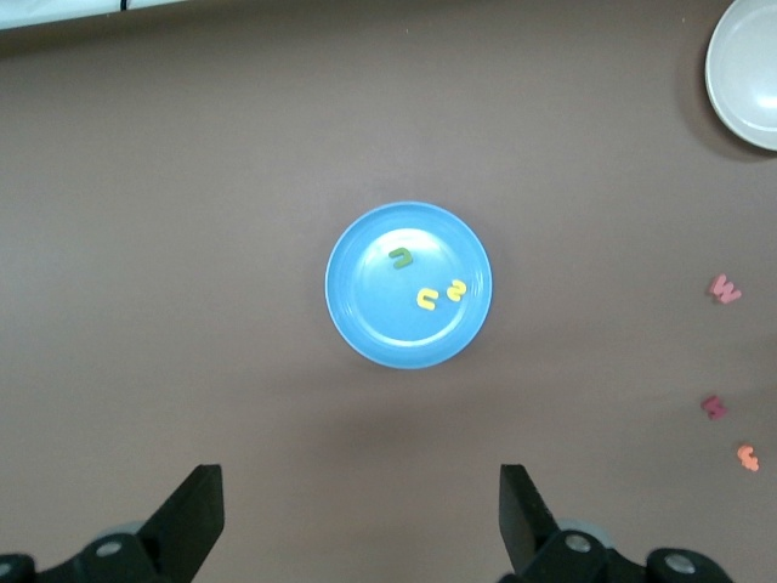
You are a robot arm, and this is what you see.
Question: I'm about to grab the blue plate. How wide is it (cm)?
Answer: approx. 19.5 cm

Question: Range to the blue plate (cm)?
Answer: approx. 57.1 cm

